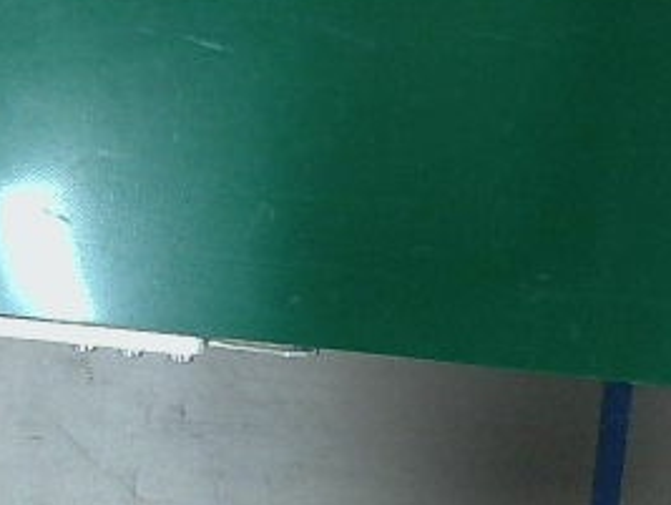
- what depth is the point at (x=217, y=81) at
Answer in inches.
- 12.8 in.
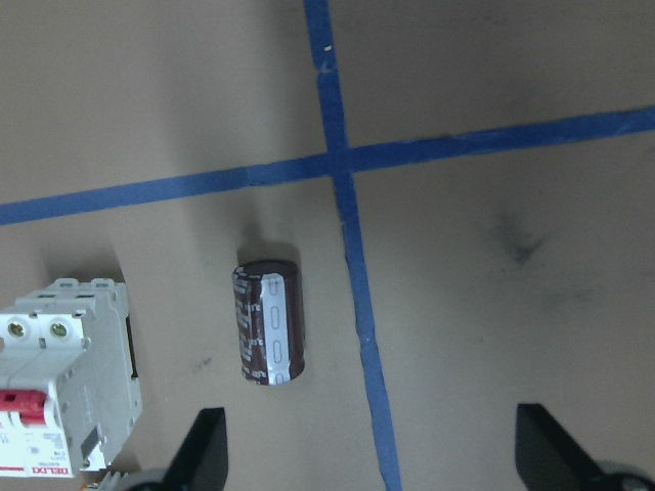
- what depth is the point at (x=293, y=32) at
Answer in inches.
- 8.0 in.
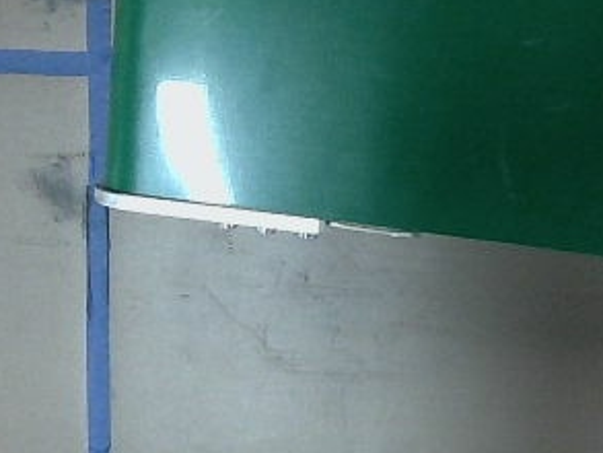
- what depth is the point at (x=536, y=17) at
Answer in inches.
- 12.3 in.
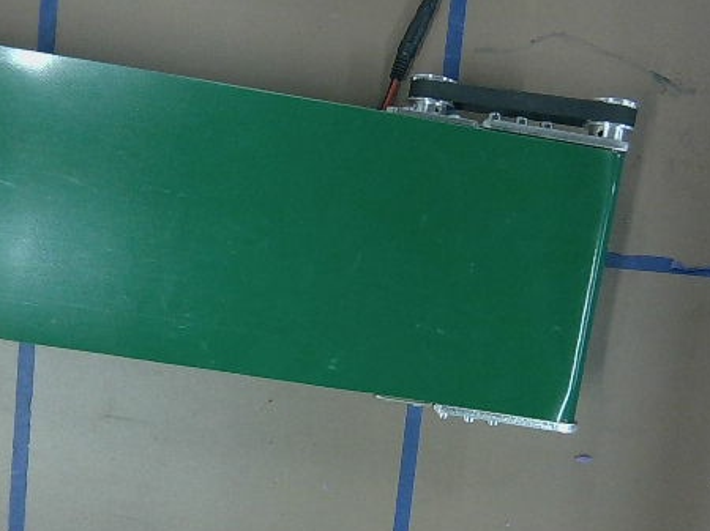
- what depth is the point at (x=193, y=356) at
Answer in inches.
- 15.2 in.
